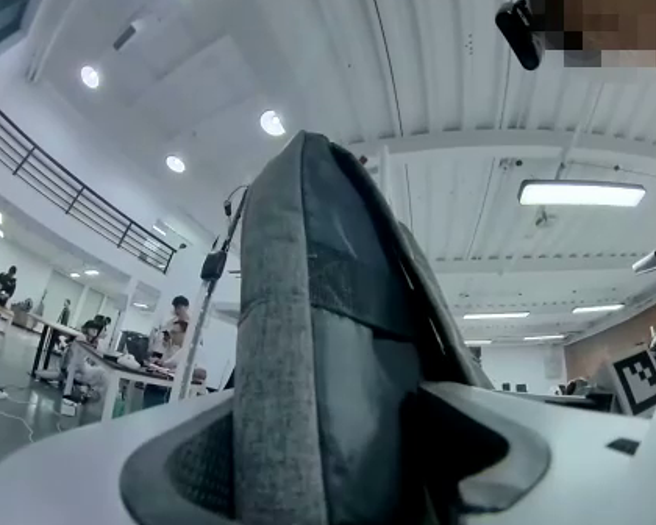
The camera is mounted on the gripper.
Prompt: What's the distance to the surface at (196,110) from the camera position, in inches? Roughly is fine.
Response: 82 in

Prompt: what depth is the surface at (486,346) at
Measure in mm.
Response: 4273 mm

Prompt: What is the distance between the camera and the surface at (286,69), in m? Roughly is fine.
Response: 1.09 m

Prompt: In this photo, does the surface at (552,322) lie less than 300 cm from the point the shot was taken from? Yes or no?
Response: No

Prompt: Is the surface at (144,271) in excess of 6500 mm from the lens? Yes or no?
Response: No

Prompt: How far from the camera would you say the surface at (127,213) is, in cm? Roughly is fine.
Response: 391 cm

